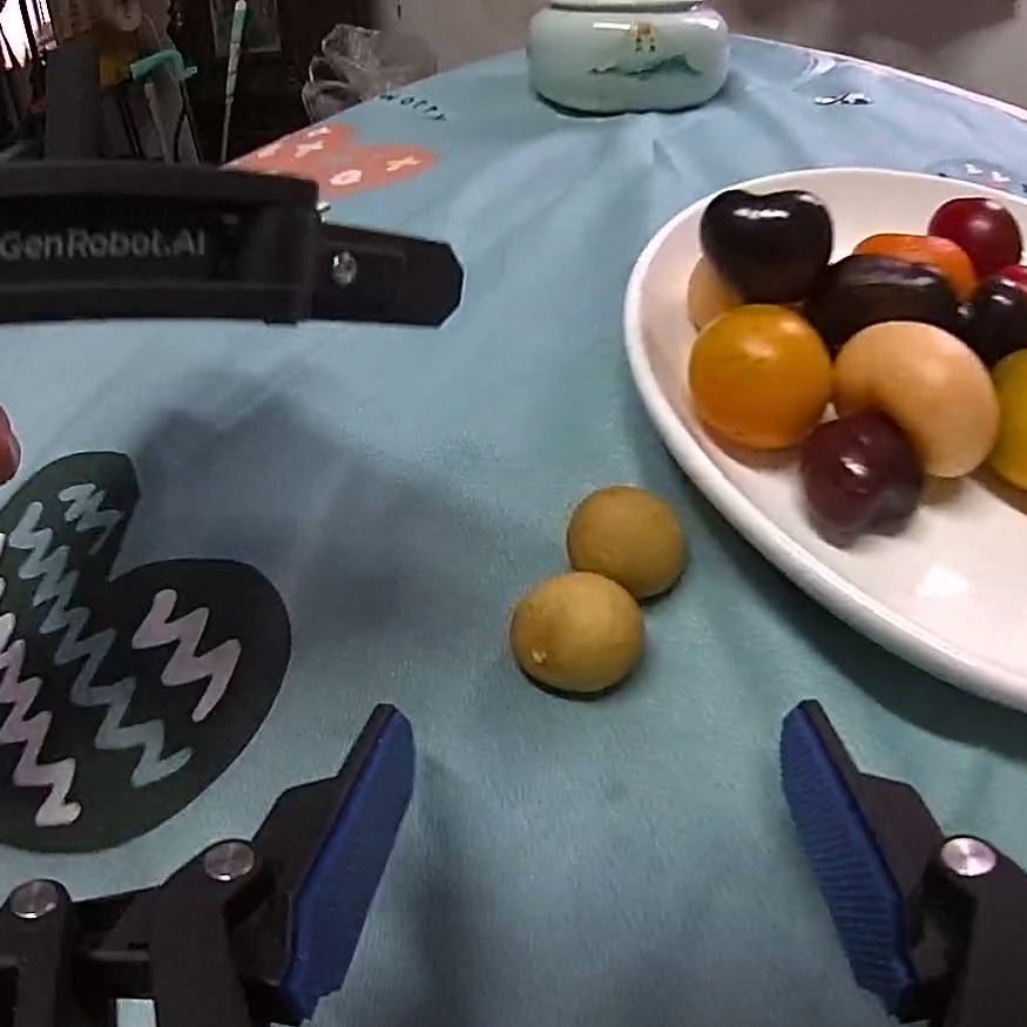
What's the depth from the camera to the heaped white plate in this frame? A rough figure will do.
6 inches
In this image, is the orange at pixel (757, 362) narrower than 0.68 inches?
no
